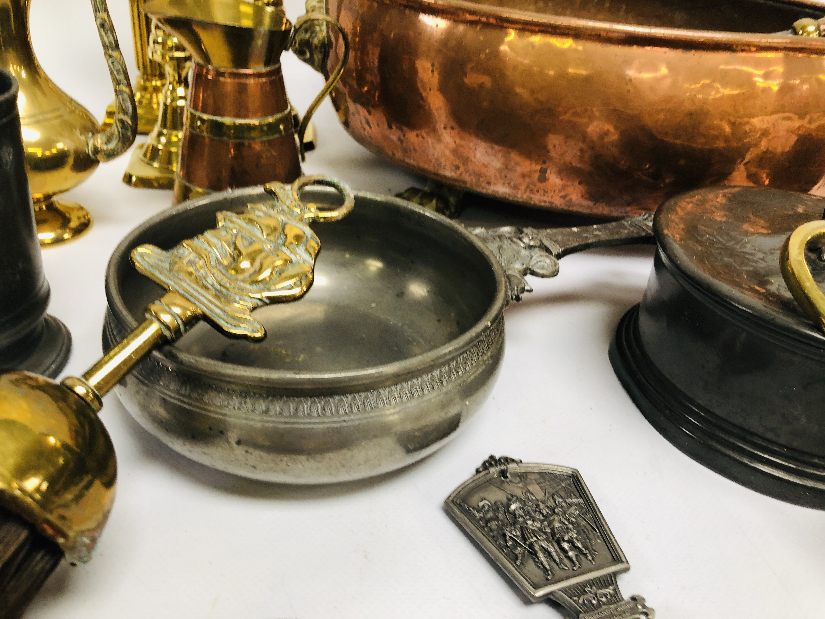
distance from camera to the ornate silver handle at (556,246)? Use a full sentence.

The ornate silver handle at (556,246) sits 424 mm from the camera.

